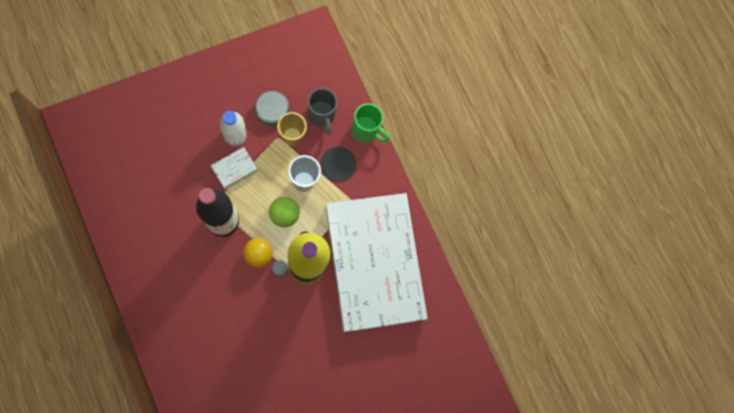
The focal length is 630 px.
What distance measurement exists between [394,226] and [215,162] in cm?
46.9

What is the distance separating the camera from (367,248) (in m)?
1.50

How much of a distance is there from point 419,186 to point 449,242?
251mm

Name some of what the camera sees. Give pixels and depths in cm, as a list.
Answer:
- cup [304, 173]: 156.8 cm
- bottle [307, 257]: 123.4 cm
- mug [322, 106]: 160.8 cm
- can [270, 107]: 155.9 cm

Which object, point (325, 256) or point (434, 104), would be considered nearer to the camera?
point (325, 256)

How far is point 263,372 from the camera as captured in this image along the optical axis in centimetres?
146.8

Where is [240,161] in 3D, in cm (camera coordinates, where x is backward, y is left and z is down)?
(-152.6, 30.9, -10.9)

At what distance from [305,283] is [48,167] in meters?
0.64

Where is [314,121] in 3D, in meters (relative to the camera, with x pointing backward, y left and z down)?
(-1.575, 0.133, -0.213)

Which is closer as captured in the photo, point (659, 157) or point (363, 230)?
point (363, 230)

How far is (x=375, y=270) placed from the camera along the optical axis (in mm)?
1490

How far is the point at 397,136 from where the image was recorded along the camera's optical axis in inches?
99.28

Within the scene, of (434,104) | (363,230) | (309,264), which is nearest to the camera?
(309,264)

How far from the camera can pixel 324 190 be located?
1569 millimetres

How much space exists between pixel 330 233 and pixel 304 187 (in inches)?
5.04

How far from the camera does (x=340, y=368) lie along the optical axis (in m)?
1.49

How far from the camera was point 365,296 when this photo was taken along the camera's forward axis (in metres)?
1.48

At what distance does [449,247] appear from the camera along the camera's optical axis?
2457 millimetres
